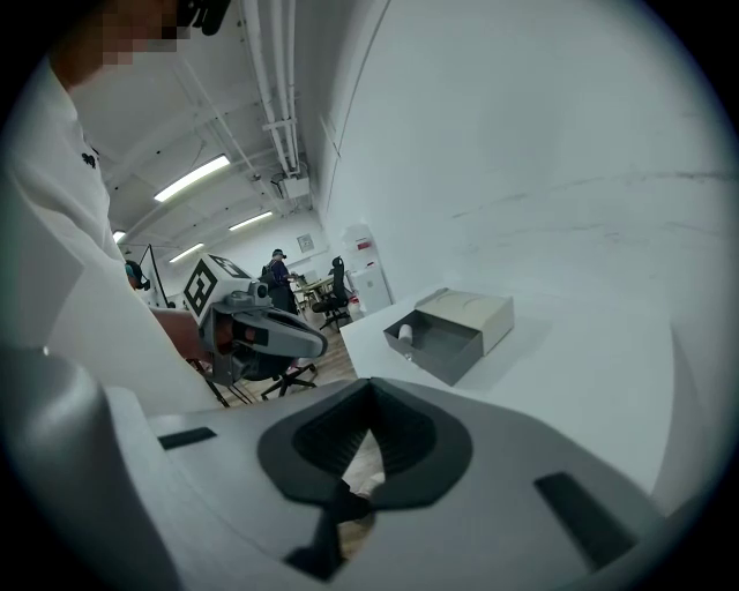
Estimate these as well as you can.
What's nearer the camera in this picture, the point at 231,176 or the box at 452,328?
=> box at 452,328
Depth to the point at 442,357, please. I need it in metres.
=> 0.366
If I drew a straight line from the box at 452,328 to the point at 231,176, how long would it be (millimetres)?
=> 4023
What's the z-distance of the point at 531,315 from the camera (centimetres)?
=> 35.6
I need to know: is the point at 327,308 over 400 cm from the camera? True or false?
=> false
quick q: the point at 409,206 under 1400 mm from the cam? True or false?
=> true
